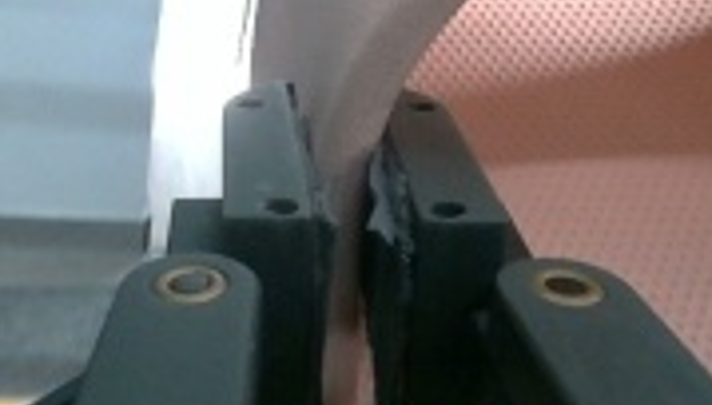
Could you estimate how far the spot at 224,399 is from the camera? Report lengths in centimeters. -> 6.3cm.
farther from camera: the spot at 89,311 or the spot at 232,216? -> The spot at 89,311 is farther.
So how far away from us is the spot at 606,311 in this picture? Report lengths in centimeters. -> Close to 7.7cm.
